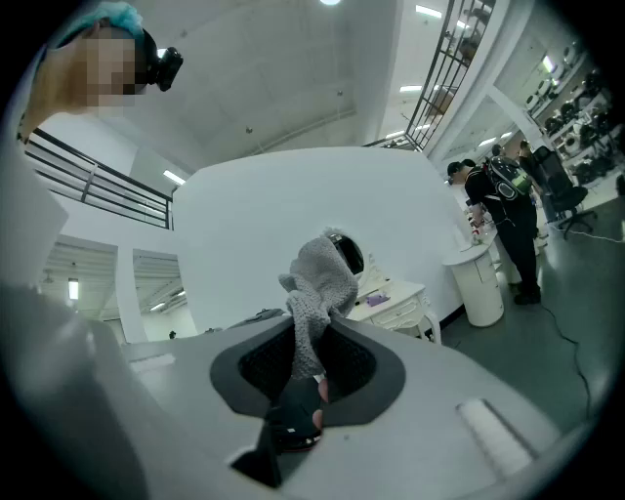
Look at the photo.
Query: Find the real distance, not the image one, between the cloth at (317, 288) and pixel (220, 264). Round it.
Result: 82 in
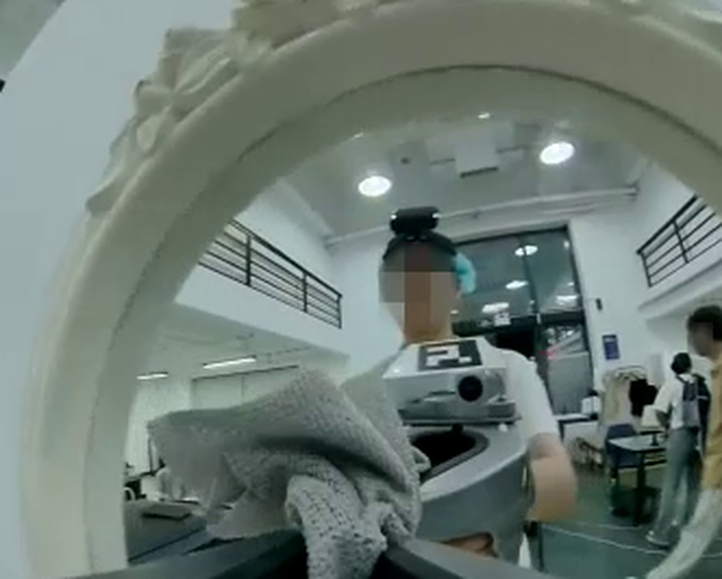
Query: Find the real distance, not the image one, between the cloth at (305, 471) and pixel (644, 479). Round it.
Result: 163 in
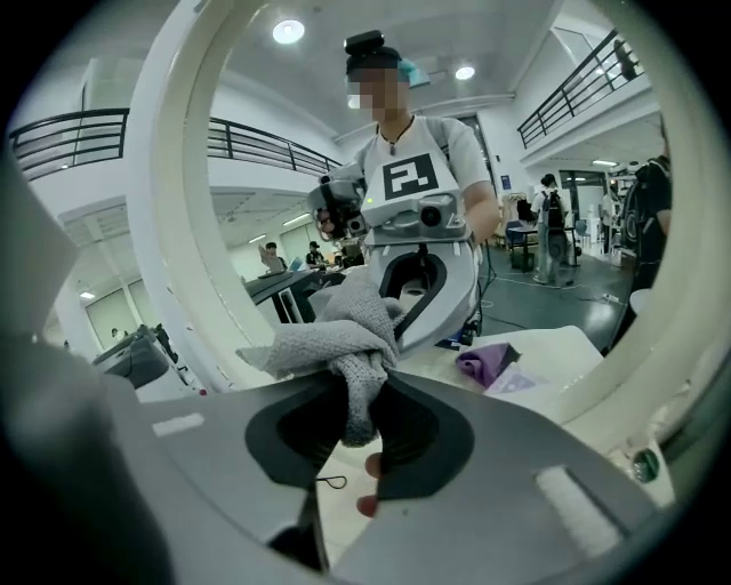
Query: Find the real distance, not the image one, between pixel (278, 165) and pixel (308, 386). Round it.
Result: 161 in
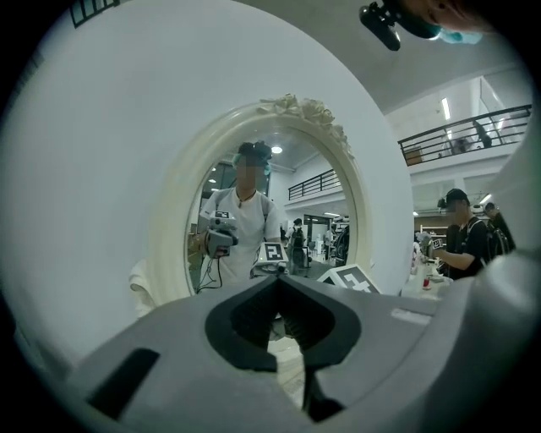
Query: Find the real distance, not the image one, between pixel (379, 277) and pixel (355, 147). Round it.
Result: 20 in
